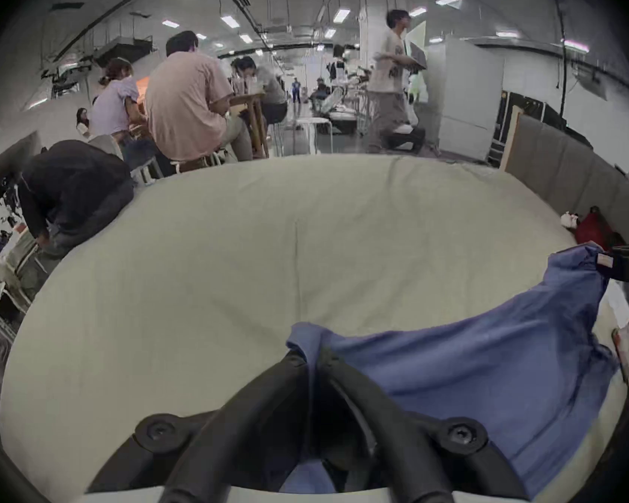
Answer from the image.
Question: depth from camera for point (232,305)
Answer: Roughly 27.5 centimetres

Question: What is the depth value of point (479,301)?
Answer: Roughly 26.7 centimetres

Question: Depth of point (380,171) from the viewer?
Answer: Roughly 62.9 centimetres

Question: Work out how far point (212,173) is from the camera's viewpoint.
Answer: Roughly 68.3 centimetres

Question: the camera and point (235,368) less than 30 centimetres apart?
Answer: Yes

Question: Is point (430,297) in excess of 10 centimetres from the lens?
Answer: Yes

